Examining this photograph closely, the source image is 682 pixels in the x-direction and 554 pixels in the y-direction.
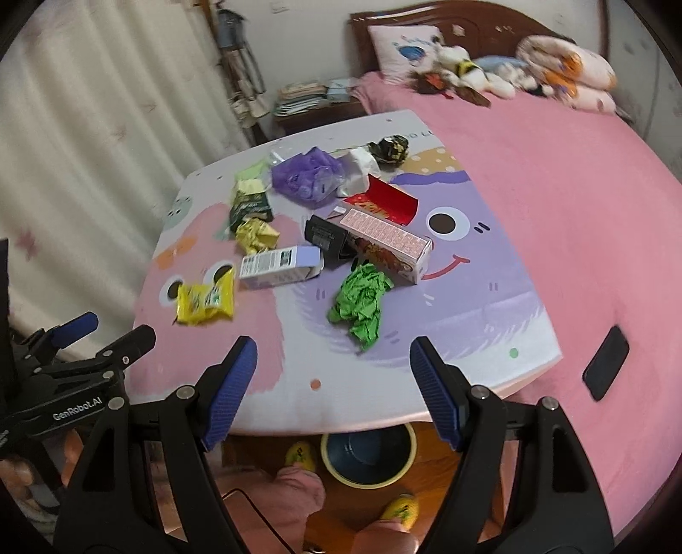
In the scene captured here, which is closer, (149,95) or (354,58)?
(149,95)

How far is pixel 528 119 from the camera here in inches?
30.67

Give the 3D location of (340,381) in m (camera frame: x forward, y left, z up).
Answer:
(0.290, -0.003, -0.135)

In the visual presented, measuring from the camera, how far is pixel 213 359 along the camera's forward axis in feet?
1.089

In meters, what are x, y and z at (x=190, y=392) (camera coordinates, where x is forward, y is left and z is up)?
(0.079, 0.055, -0.047)

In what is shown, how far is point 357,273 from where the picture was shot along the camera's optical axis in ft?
1.099

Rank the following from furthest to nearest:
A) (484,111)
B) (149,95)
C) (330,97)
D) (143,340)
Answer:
(330,97) > (484,111) > (149,95) > (143,340)

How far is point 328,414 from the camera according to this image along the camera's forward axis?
10.59 inches

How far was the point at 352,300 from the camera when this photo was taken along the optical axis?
12.39 inches

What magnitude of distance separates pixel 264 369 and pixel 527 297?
0.357m

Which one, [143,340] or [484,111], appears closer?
[143,340]

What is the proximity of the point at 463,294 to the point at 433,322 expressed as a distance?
5.4 cm

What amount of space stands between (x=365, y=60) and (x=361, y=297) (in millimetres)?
1686

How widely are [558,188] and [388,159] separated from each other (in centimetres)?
54.1

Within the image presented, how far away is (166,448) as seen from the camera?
0.173 feet

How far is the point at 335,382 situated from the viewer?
291 mm

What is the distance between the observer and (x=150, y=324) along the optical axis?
1.263 feet
